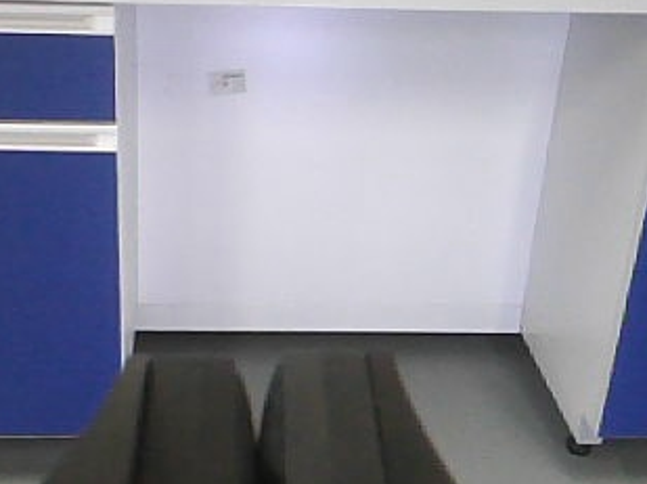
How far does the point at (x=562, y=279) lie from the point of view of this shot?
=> 5.2ft
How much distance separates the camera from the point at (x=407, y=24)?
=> 5.0ft
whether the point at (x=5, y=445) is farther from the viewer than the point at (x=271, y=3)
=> yep
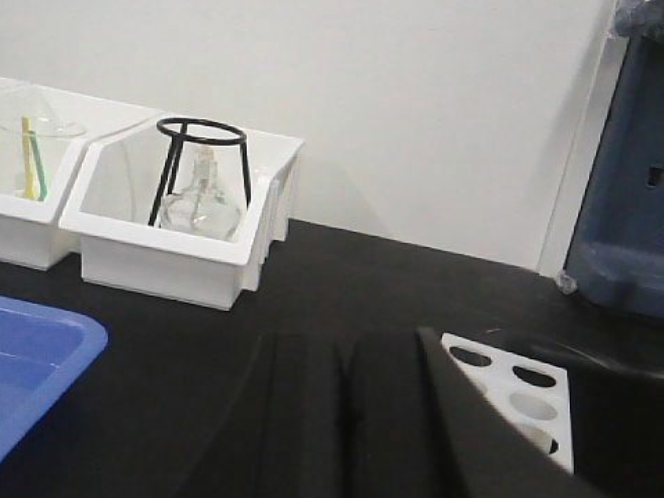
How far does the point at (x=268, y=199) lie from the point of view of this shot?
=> 1.9ft
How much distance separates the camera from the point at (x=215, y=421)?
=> 1.4ft
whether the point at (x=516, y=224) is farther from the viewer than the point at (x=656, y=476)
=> yep
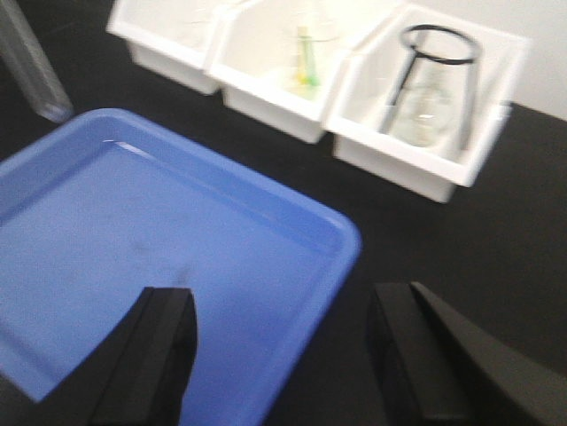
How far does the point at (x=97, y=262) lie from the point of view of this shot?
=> 1.3ft
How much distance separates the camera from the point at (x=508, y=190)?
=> 1.7ft
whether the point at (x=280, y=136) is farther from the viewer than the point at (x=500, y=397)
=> yep
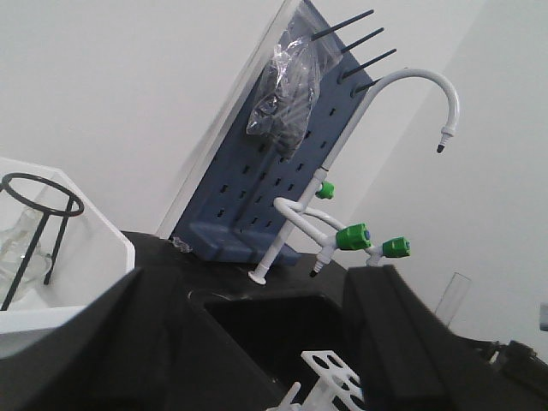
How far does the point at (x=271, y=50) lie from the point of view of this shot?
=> 2.5ft
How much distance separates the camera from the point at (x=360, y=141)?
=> 4.2ft
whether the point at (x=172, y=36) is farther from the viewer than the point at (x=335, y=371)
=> yep
